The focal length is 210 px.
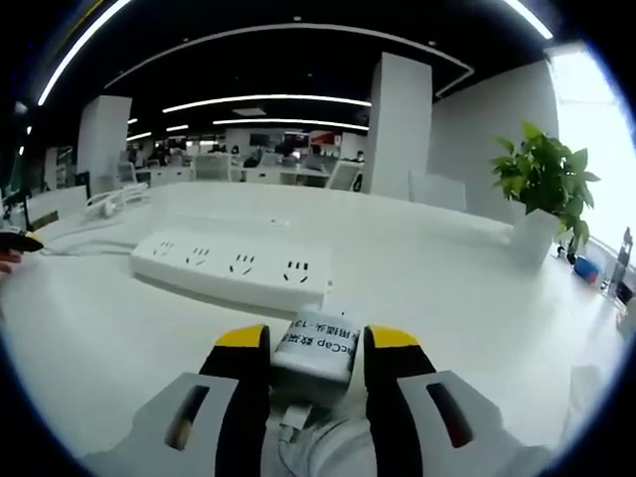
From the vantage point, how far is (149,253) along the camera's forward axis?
0.517 ft

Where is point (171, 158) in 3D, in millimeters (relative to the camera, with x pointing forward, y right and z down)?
(3320, -2965, -1614)

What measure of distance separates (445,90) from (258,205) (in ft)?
10.405

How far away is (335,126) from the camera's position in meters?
4.546

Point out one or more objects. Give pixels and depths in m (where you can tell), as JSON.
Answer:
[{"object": "power strip", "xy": [231, 270], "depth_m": 0.156}, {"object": "potted plant", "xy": [546, 194]}]

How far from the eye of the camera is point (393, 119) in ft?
7.990

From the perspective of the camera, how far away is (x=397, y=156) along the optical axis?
259.5 cm

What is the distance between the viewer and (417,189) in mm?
1109

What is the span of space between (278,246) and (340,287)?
75 mm

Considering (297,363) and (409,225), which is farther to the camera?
(409,225)

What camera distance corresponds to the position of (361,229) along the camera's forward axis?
42.5cm

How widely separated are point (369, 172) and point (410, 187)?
1.817 metres

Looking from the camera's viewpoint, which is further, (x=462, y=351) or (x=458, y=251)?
(x=458, y=251)

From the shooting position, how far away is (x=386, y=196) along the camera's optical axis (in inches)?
109.01

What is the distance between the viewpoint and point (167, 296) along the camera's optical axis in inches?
5.97

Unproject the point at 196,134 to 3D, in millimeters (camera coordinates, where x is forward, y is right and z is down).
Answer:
(4066, -2936, -2506)

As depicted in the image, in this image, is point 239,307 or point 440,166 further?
point 440,166

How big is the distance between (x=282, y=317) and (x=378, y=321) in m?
0.079
